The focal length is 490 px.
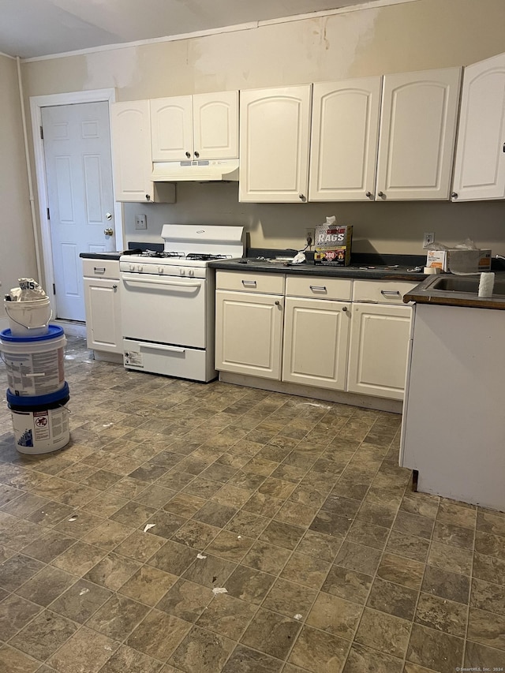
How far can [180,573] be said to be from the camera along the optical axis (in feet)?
5.58

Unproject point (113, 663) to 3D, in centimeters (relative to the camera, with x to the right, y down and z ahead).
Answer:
(-38, 90, 134)

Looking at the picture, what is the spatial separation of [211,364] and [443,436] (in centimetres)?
192

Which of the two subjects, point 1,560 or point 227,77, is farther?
point 227,77

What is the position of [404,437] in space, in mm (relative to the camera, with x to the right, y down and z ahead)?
(692, 460, 2229)

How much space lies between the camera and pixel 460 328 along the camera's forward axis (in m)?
2.02

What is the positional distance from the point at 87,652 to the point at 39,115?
478cm

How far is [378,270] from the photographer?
120 inches

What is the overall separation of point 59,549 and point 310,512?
1.00 meters

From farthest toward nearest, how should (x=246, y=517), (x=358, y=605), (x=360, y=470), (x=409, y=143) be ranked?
1. (x=409, y=143)
2. (x=360, y=470)
3. (x=246, y=517)
4. (x=358, y=605)

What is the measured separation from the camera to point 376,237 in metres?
3.48

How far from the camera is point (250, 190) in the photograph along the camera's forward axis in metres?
3.52

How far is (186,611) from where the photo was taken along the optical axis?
1529mm

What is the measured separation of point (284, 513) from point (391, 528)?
0.44 metres

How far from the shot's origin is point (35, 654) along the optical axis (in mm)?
1374

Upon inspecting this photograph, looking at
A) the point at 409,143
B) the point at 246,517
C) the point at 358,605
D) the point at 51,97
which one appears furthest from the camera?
the point at 51,97

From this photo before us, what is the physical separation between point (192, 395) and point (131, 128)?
2.18m

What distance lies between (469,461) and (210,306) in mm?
2060

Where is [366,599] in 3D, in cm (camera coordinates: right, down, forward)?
(37, 86, 159)

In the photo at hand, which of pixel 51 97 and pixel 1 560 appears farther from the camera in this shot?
pixel 51 97

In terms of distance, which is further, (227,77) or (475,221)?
(227,77)

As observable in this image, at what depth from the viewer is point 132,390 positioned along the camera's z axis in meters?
3.51

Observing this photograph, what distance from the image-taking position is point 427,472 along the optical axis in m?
2.21
